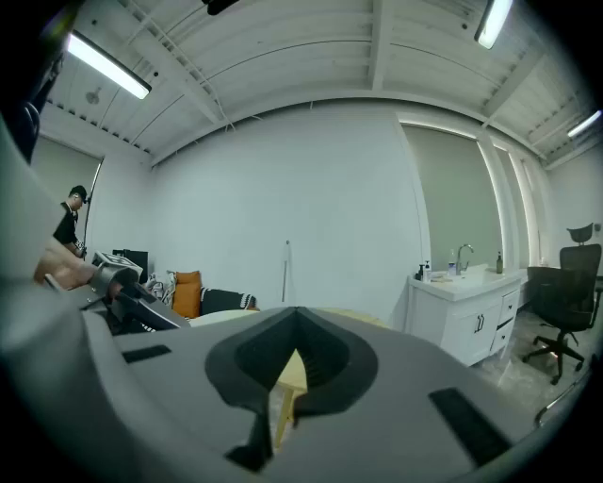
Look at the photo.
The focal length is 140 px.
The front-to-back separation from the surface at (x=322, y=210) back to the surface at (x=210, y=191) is 28.0 centimetres.
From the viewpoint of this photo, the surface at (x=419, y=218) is 98.8 centimetres away.
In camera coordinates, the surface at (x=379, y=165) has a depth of 109.1 centimetres.
